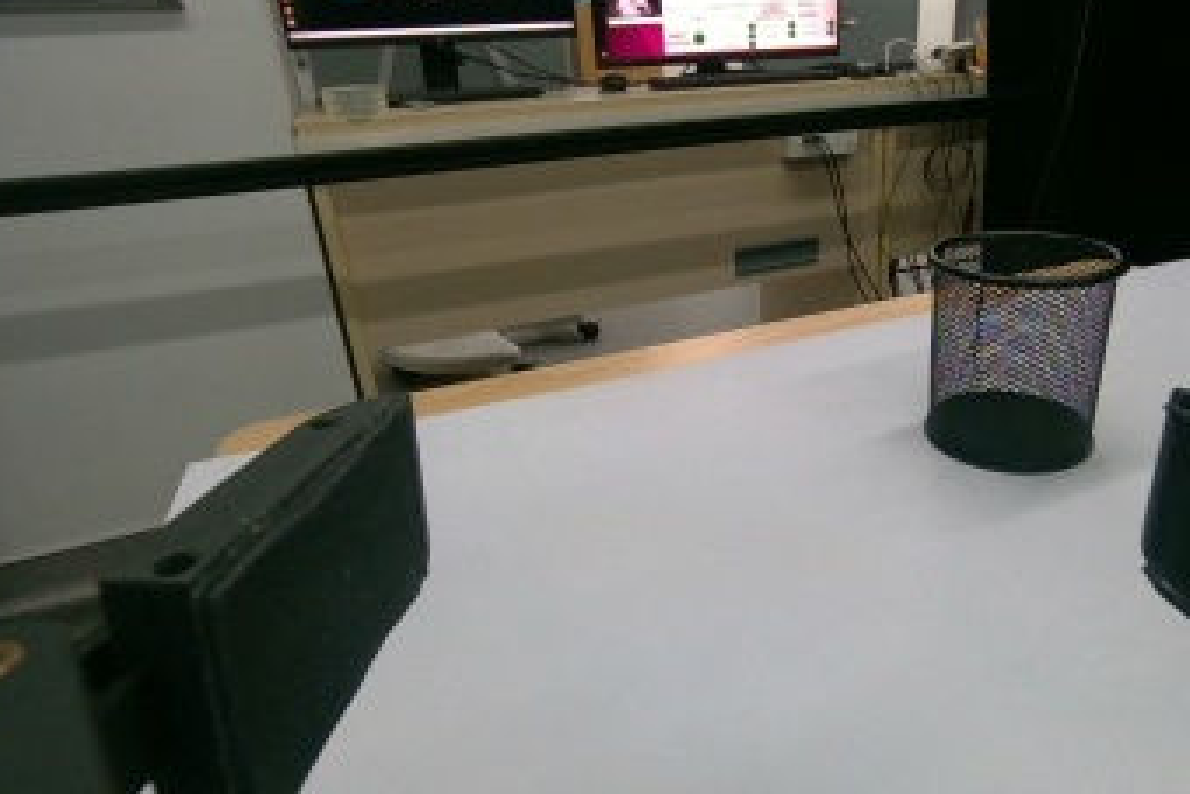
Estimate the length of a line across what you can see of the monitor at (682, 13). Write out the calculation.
Actual size ≈ 59.8 cm
Endpoints: (593, 13), (838, 13)
Apparent size = 838 − 593 = 245 px
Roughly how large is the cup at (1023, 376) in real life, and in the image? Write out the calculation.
Actual size ≈ 12.3 cm
Endpoints: (1022, 470), (1027, 233)
Apparent size = √((1027 − 1022)² + (470 − 233)²) = 237 px
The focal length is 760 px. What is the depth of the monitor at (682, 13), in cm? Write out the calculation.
Depth = focal length × actual size ÷ apparent size = 760 × 59.8 ÷ 245 = 185.5 cm
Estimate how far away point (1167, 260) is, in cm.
157.1
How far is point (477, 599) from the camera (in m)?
0.292
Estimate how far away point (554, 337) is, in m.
2.294
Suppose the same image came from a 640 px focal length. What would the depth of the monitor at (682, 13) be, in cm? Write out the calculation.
Depth = focal length × actual size ÷ apparent size = 640 × 59.8 ÷ 245 = 156.2 cm
